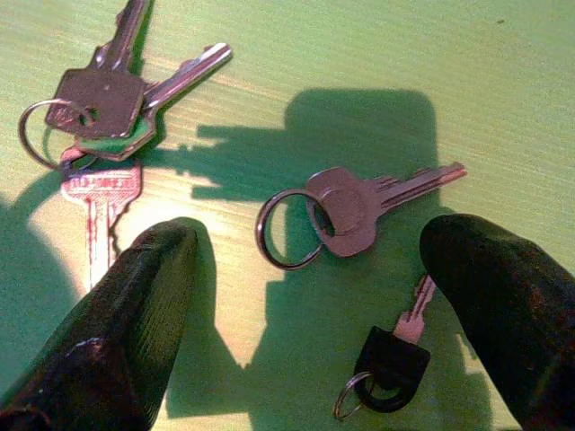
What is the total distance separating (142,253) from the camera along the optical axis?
77 millimetres

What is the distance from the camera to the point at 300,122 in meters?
0.113

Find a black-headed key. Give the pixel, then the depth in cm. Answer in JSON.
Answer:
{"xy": [393, 358], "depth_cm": 10.7}

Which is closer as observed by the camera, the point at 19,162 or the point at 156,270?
the point at 156,270

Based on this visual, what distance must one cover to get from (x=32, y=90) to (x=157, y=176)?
41 mm

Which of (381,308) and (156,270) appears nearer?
(156,270)

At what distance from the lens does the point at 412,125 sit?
11.8cm

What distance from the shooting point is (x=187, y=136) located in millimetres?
107

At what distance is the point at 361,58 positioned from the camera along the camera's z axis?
116mm

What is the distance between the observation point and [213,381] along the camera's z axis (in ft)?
0.348

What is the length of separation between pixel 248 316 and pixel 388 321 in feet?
0.141

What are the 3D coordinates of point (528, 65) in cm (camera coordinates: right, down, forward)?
(8.2, -5.1, 12.4)

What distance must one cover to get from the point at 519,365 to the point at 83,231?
109 mm

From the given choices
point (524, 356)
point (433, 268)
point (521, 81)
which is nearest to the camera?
point (524, 356)

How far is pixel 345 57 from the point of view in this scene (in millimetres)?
116

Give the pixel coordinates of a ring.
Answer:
(308, 194)

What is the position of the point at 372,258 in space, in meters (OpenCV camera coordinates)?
(0.026, 0.014, 0.114)

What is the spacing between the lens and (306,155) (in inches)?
4.45
